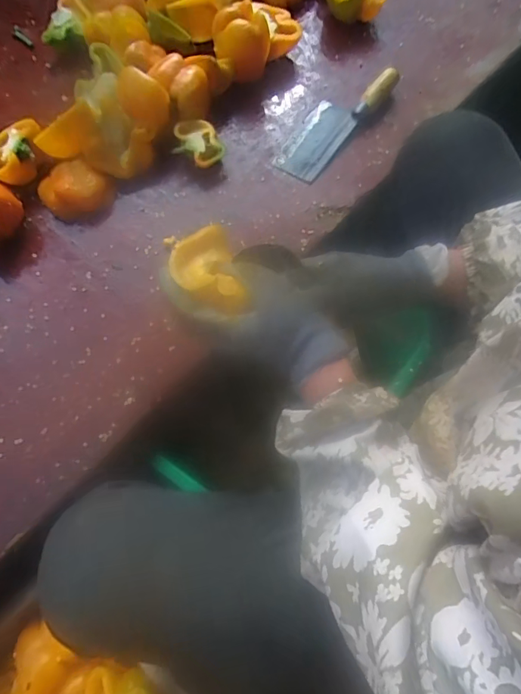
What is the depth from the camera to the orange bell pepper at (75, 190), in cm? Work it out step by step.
Edge pixels: (37, 190), (114, 190)
Physical span across the line of sight: about 9.7 cm
Span in the image = 114 - 37 = 77 px
Focal length: about 440 px
Distance = focal length * physical span / span in the image = 440 * 9.7 / 77 = 55.4 cm
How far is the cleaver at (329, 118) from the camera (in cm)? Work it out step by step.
Edge pixels: (388, 67), (292, 177)
Physical span across the line of sight: about 20.2 cm
Span in the image = sqrt((388 - 292)^2 + (177 - 67)^2) = 146 px
Distance = focal length * physical span / span in the image = 440 * 20.2 / 146 = 60.9 cm
